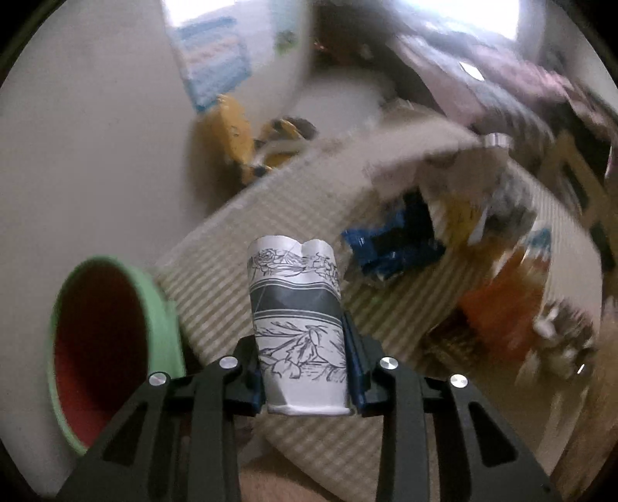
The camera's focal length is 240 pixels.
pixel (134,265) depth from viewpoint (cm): 42.1
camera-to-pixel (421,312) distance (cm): 18.7
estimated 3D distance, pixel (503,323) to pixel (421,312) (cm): 7.5
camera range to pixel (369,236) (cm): 15.8
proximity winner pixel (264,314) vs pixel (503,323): pixel (264,314)
